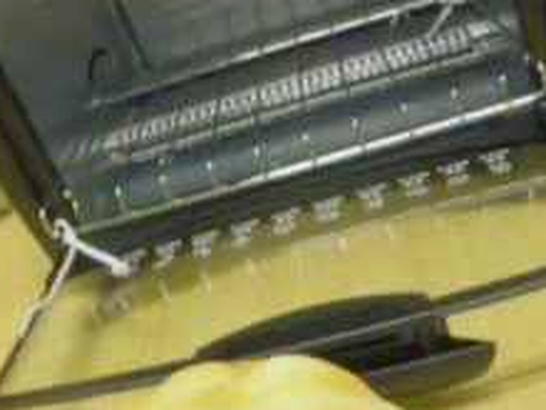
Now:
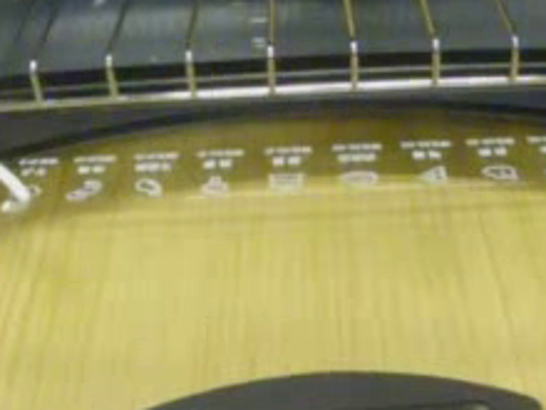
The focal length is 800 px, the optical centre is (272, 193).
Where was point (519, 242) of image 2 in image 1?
[459, 240]
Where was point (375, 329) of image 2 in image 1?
hidden
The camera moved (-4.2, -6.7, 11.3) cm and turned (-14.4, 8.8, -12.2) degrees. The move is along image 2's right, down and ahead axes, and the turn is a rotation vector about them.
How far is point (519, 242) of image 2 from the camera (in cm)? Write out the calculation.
Match in image 1: (459, 240)
Lens distortion: too large to triangulate
Estimated depth ≈ 23.4 cm
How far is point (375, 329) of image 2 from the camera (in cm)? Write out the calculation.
Match in image 1: hidden, so can't triangulate
Estimated depth ≈ 21.5 cm
